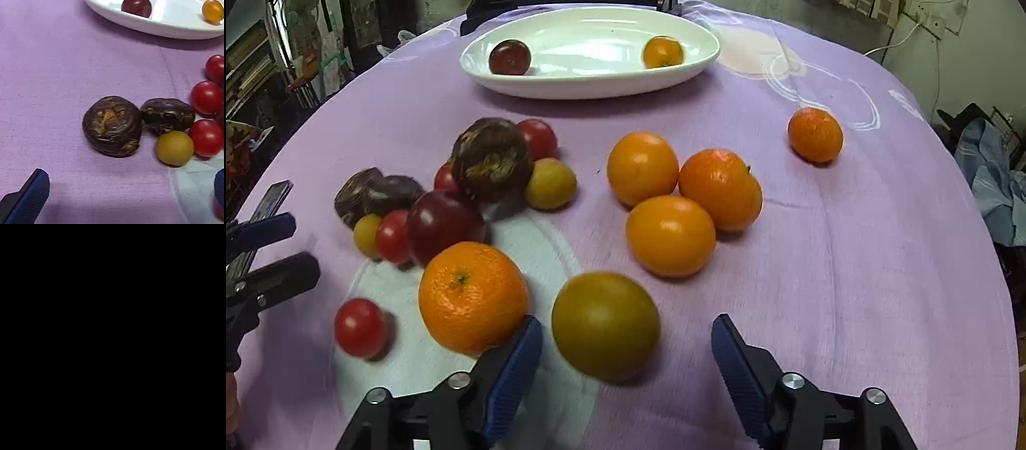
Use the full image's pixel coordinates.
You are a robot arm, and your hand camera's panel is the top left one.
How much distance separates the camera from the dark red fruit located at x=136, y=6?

Roughly 24 centimeters

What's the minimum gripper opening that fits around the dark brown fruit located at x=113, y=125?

Roughly 4 centimeters

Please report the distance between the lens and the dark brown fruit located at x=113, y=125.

Roughly 14 centimeters

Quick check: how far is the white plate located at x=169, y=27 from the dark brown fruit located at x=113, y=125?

Roughly 14 centimeters

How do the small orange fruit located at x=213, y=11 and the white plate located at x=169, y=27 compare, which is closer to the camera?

The white plate

